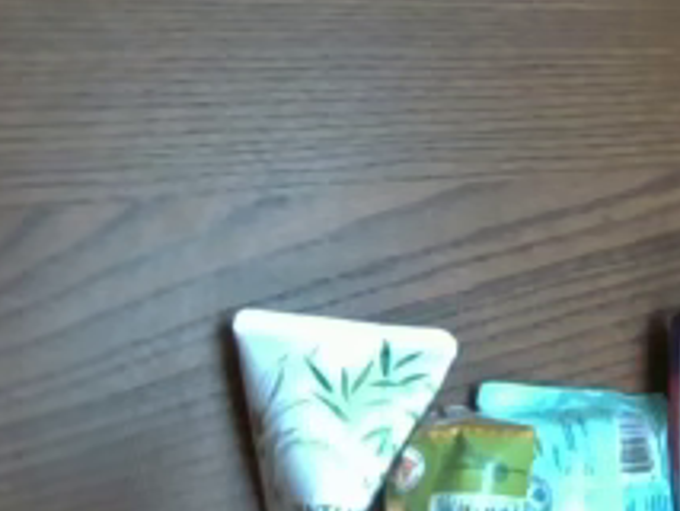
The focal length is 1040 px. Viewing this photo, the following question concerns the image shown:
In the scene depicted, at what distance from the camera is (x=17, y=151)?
374 millimetres

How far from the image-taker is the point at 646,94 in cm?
44.7

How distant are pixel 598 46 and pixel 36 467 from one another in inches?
11.09

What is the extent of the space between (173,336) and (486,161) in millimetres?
143

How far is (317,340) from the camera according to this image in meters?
0.37

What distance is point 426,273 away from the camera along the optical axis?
0.41 meters

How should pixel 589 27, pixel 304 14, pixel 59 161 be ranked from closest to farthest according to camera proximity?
pixel 59 161 < pixel 304 14 < pixel 589 27

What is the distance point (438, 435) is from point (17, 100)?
189mm

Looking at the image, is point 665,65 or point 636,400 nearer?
point 636,400

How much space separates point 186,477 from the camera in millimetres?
375

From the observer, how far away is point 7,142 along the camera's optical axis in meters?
0.37

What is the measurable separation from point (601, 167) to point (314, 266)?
0.13m

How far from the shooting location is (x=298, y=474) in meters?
0.36

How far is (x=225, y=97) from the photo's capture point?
397 mm

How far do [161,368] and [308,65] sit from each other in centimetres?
12.9

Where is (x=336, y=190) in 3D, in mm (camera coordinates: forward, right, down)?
(403, 0, -25)

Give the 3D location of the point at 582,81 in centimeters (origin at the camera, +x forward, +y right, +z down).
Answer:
(43.9, 10.5, -7.5)

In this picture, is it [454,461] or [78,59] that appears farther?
[78,59]

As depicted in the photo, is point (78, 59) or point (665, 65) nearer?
point (78, 59)

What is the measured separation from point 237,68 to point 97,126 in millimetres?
57

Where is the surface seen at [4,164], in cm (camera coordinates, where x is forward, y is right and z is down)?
(37.3, -11.6, -3.2)

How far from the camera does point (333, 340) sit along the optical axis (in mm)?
374

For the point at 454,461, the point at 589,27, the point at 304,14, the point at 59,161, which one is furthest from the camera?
the point at 589,27
